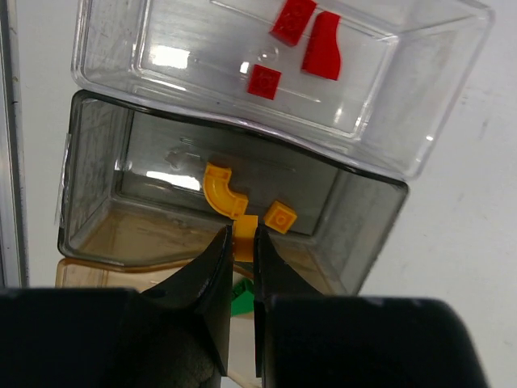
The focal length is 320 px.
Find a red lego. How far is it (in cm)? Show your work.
Pixel: (264, 80)
Endpoints: (250, 78), (277, 86)
Span in pixels = sqrt((277 - 250)^2 + (86 - 78)^2) = 28 px
Actual span: about 1.6 cm
Depth = focal length * actual span / span in pixels = 320 * 1.6 / 28 = 18.3 cm
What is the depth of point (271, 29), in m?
0.180
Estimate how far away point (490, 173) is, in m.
0.235
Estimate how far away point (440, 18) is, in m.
0.190
